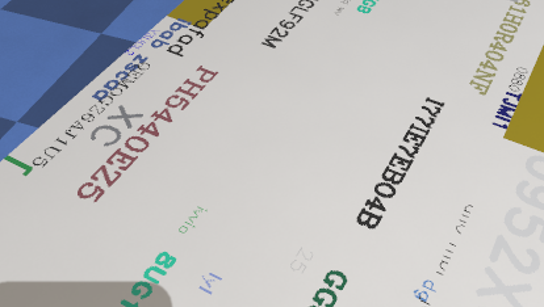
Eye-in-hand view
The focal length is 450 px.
[INFO] estimated depth of pixel [254, 248] (centimetres): 13.0
[INFO] camera range to pixel [222, 93] (centimetres): 17.0
[INFO] pixel [62, 16] distance from viewpoint (centimetres): 21.4
[INFO] foreground pick, pixel [178, 242] vs pixel [242, 37]: pixel [178, 242]
